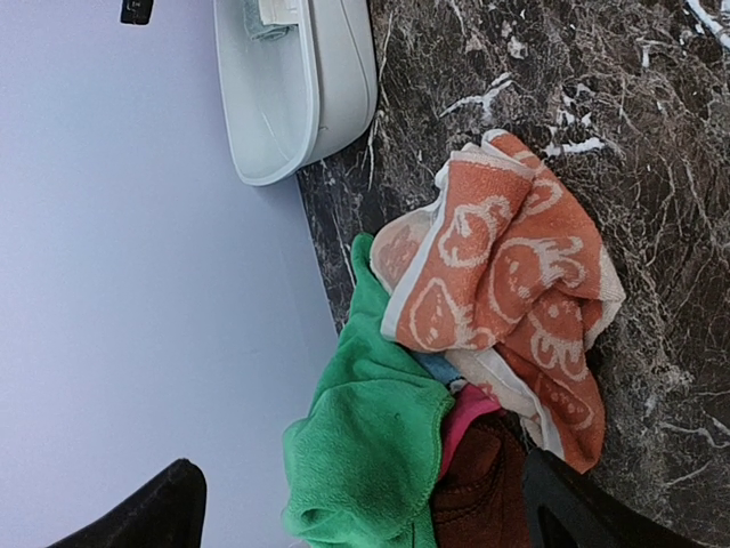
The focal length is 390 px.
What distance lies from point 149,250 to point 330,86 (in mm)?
331

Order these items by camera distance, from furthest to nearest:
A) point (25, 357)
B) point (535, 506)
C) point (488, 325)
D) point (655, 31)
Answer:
1. point (25, 357)
2. point (488, 325)
3. point (655, 31)
4. point (535, 506)

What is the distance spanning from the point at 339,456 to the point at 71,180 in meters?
0.479

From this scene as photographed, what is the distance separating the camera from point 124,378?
431 millimetres

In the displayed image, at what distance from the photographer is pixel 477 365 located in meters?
0.248

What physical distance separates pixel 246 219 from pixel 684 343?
0.503 metres

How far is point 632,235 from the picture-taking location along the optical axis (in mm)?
168

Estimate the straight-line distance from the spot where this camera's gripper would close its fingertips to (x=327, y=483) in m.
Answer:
0.130

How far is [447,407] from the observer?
8.75 inches

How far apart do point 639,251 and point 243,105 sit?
0.488m

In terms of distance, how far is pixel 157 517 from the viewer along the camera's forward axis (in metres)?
0.067

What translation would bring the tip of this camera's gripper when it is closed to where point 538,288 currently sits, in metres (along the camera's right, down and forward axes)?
(0.088, -0.048, 0.087)

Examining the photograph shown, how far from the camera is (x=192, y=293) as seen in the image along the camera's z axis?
1.583 ft

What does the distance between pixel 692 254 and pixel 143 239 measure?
1.785ft

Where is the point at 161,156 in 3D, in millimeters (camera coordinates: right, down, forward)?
(-265, -162, 475)

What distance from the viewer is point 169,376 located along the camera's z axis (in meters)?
0.458

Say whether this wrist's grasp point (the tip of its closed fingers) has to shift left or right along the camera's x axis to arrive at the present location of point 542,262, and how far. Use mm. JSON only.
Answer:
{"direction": "right", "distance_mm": 89}

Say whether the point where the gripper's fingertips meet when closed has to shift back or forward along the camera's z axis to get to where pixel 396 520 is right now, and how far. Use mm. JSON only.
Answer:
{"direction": "forward", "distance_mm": 110}

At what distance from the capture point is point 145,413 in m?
0.438

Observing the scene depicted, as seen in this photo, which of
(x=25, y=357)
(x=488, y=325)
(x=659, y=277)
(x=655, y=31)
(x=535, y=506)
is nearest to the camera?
(x=535, y=506)

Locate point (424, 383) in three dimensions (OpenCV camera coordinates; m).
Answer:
(0.046, 0.071, 0.250)

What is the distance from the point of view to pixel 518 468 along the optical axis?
236 millimetres

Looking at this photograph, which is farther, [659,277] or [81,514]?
[81,514]

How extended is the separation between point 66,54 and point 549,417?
720mm

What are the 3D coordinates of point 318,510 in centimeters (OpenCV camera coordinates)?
(-2.3, 15.1, 22.0)

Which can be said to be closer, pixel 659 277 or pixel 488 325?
pixel 659 277

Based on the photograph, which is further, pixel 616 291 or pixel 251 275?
pixel 251 275
